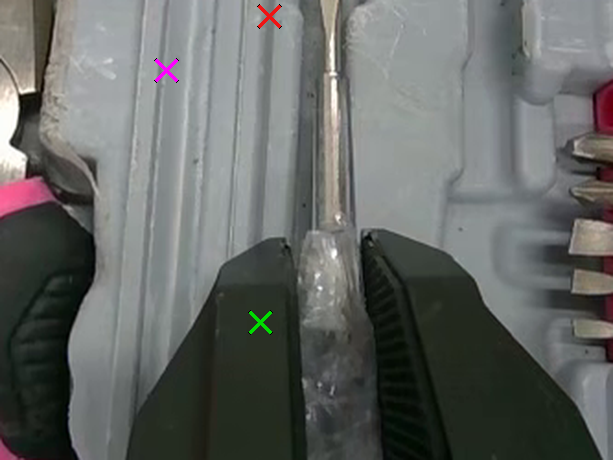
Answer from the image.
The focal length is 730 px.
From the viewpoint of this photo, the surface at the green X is 8 cm away.
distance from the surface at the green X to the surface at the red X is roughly 5 cm
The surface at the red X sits 11 cm from the camera.
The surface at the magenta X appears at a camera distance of 11 cm.
